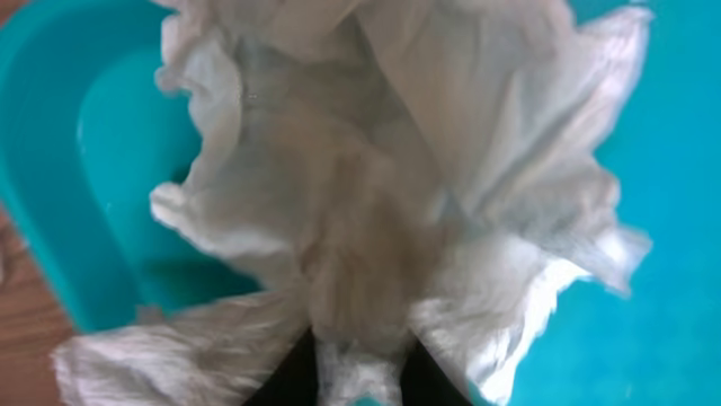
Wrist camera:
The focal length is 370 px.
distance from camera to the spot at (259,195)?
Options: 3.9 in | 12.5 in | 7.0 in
3.9 in
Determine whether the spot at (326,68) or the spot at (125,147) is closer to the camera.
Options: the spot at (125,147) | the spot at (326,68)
the spot at (326,68)
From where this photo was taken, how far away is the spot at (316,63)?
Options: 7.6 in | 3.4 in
3.4 in
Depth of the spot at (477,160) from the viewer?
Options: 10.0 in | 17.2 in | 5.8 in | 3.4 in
3.4 in
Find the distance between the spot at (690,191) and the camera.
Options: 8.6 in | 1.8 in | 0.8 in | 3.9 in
3.9 in
